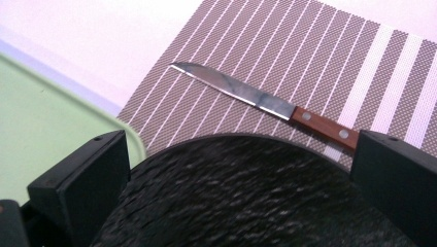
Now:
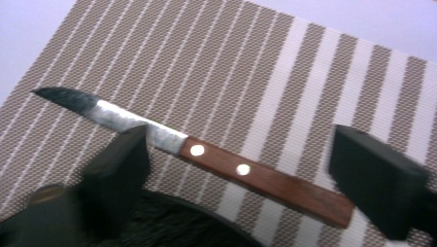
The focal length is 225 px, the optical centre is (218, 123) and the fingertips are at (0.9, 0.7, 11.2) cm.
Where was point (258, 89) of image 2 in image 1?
[350, 77]
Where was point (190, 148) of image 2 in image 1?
[300, 114]
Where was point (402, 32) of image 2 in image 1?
out of view
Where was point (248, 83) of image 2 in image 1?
[342, 73]
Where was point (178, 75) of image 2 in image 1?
[284, 62]
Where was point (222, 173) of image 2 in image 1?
[326, 135]
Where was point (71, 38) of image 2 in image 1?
[196, 31]
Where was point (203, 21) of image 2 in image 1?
[303, 23]
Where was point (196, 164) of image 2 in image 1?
[304, 126]
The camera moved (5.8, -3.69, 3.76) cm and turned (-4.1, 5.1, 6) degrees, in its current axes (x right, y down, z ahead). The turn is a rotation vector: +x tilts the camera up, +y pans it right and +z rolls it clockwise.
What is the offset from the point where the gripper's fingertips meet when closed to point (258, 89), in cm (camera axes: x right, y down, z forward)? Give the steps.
Same point in image 1: (350, 77)
Lens distortion: small
With the camera's turn undone = (350, 77) rotated by (4.1, -5.1, -6) degrees = (320, 50)
Shift in x = 320 − 258 = 62 px
Pixels from centre = 320 − 218 = 102 px
Depth = (focal length × move right − pixels from centre × move ahead) / shift = (225 × 5.8 − 102 × 3.76) / 62 = (1305 − 383.52) / 62 = 921.48 / 62 = 14.9 cm
Right of the camera = (x − centre x) × depth / focal length = (258 − 218) × 14.9 / 225 = 2.6 cm
Down from the camera = (y − centre y) × depth / focal length = (89 − 123) × 14.9 / 225 = -2.3 cm
From the fingertips = (right, down, depth) − fingertips = (2.6, -2.3, 14.9) − (0.9, 0.7, 11.2) = (1.7, -3.0, 3.7) cm
If I closed now, would that point be between the fingertips? no
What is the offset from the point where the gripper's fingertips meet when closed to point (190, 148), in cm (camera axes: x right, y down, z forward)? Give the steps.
Same point in image 1: (300, 114)
Lens distortion: small
With the camera's turn undone = (300, 114) rotated by (4.1, -5.1, -6) degrees = (276, 91)
Shift in x = 276 − 190 = 86 px
Pixels from centre = 276 − 218 = 58 px
Depth = (focal length × move right − pixels from centre × move ahead) / shift = (225 × 5.8 − 58 × 3.76) / 86 = (1305 − 218.08) / 86 = 1086.92 / 86 = 12.6 cm
Right of the camera = (x − centre x) × depth / focal length = (190 − 218) × 12.6 / 225 = -1.6 cm
Down from the camera = (y − centre y) × depth / focal length = (148 − 123) × 12.6 / 225 = 1.4 cm
From the fingertips = (right, down, depth) − fingertips = (-1.6, 1.4, 12.6) − (0.9, 0.7, 11.2) = (-2.5, 0.7, 1.4) cm
If I closed now, would that point be between the fingertips? maybe
